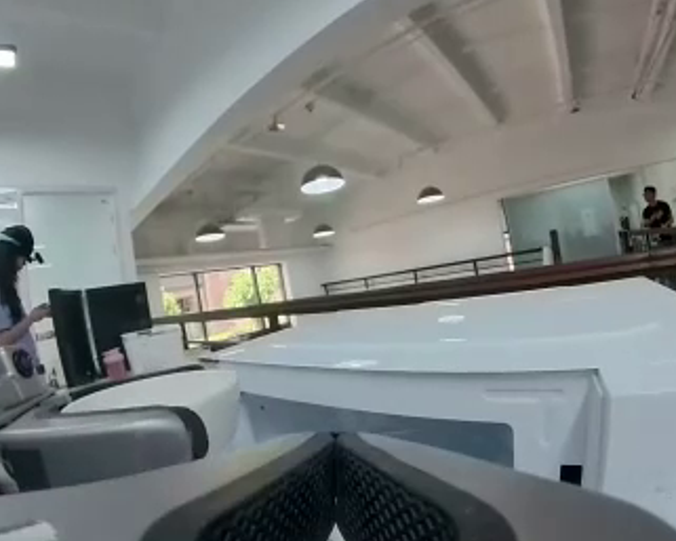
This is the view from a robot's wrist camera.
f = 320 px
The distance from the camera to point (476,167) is 6.14 m.
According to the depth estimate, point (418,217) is 6.69 m from the camera.
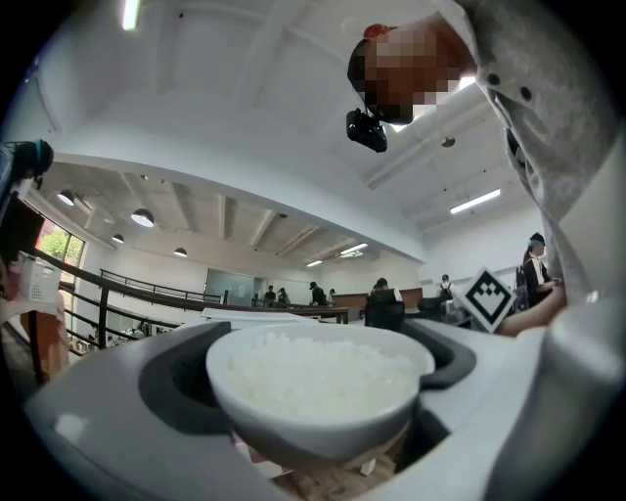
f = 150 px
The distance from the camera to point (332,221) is 2.24 m.
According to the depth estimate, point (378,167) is 2.94 m from the camera.
